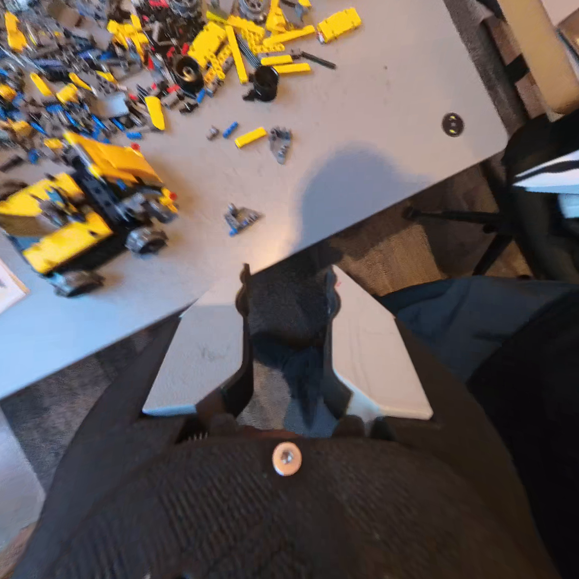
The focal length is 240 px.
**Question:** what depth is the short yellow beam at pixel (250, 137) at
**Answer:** 0.296 m

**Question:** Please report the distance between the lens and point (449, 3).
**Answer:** 1.134 m

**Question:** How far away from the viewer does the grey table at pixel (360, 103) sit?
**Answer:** 0.326 m

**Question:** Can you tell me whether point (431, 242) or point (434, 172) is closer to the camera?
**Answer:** Point (434, 172)

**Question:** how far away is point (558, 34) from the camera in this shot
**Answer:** 0.274 m

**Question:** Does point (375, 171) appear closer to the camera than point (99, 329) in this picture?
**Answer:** No

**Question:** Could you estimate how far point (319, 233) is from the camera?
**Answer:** 0.310 m

